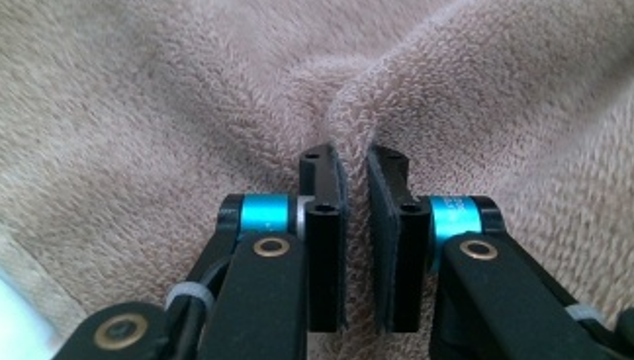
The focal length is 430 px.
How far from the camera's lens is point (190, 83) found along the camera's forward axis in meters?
0.119

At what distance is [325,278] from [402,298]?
0.048 feet

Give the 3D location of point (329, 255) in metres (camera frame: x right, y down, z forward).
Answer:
(0.002, 0.014, 0.079)

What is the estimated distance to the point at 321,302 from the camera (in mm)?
82

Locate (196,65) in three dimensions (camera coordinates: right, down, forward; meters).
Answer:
(-0.035, -0.033, 0.120)

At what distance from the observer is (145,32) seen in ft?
0.408

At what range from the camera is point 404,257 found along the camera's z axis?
79 mm

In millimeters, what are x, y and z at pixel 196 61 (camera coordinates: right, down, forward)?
(-35, -34, 121)

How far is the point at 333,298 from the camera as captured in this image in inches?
3.20

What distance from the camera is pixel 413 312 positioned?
8.1 cm

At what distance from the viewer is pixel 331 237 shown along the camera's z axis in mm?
79

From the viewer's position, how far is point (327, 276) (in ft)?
0.264

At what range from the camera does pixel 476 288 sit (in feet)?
0.208
